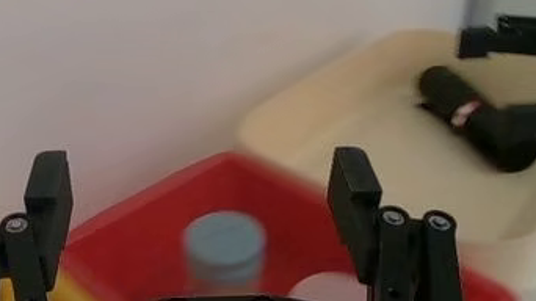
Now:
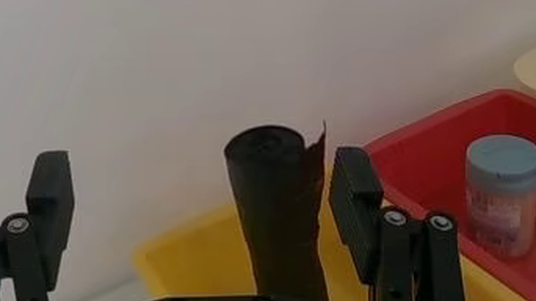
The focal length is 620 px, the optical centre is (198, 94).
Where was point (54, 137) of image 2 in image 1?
out of view
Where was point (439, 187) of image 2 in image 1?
[161, 269]
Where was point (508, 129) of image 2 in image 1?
[232, 197]
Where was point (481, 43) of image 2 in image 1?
[206, 100]
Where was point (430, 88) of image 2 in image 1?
[152, 152]
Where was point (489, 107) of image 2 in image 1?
[212, 175]
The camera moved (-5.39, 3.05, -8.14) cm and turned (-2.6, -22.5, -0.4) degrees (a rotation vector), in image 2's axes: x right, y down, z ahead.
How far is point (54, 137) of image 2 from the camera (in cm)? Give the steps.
Same point in image 1: out of view, so can't triangulate
Estimated depth ≈ 41.6 cm
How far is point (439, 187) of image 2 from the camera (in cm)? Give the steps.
Same point in image 1: (161, 269)
Lens distortion: small
Corrected for the turn = (161, 269) rotated by (2.6, 22.5, 0.4) degrees = (410, 248)
Parallax in y = 248 - 187 = 61 px
Pixels from centre = 248 - 94 = 154 px
Depth = (focal length · move down - pixels from centre · move ahead) / parallax = (620 · 3.05 - 154 · (-8.14)) / 61 = (1891 - (-1253.56)) / 61 = 3144.56 / 61 = 51.6 cm
